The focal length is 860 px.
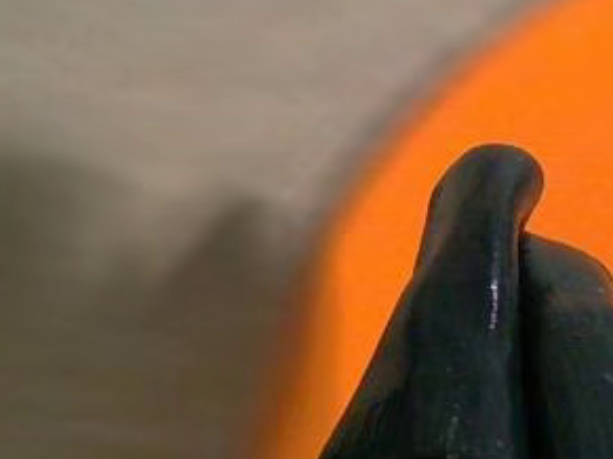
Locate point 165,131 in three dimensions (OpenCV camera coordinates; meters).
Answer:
(-0.038, -0.027, 0.239)

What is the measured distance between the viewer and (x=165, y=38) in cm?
26.2

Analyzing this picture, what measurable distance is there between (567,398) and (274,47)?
20.1cm

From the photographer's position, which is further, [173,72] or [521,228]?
[173,72]

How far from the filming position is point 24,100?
10.14 inches

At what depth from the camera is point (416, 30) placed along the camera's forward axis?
245 mm

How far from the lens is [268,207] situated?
8.52 inches

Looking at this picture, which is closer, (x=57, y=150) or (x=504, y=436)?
(x=504, y=436)

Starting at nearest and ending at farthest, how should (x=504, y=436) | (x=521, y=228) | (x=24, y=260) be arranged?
1. (x=504, y=436)
2. (x=521, y=228)
3. (x=24, y=260)

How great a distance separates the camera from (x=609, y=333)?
0.069 m

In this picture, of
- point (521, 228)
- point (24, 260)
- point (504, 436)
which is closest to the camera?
point (504, 436)

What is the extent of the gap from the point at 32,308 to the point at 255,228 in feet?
0.181

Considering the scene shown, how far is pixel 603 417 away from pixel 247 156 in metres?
0.174

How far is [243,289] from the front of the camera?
7.98 inches

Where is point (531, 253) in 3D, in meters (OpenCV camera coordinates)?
(0.022, 0.002, 0.083)

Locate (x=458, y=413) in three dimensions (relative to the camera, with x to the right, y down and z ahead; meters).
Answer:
(0.011, 0.014, 0.063)

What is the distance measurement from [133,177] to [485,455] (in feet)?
0.597

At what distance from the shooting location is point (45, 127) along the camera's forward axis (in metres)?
0.248

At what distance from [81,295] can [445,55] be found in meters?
0.116

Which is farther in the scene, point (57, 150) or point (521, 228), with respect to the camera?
point (57, 150)

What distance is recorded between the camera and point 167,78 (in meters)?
0.251

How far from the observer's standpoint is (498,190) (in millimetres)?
88

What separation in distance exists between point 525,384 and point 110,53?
219 millimetres
